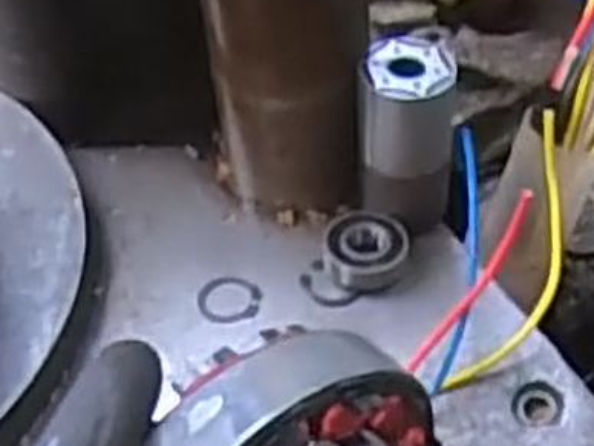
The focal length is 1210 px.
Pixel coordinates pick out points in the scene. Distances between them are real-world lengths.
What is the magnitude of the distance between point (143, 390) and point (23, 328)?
0.163 m

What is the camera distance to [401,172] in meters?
0.479

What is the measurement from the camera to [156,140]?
53.9cm

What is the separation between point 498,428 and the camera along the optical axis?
17.15 inches

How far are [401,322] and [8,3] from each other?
0.204 m

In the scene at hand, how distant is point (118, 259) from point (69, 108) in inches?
2.96

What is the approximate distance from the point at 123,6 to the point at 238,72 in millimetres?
54

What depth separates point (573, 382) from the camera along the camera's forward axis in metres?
0.446

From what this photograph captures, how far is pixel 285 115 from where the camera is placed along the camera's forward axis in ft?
1.567

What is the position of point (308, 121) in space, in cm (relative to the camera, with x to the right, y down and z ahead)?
(0.5, -4.0, 48.2)

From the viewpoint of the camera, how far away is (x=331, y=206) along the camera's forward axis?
20.24 inches

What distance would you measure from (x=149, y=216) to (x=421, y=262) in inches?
4.67

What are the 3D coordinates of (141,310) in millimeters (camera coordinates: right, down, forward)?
(-60, 35, 485)

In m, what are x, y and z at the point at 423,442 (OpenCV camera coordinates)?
(0.038, 0.066, 0.361)

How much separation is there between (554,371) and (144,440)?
0.642 ft

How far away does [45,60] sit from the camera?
51.4 cm

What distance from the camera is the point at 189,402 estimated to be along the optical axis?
311 millimetres

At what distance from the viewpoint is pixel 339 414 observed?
1.060 ft
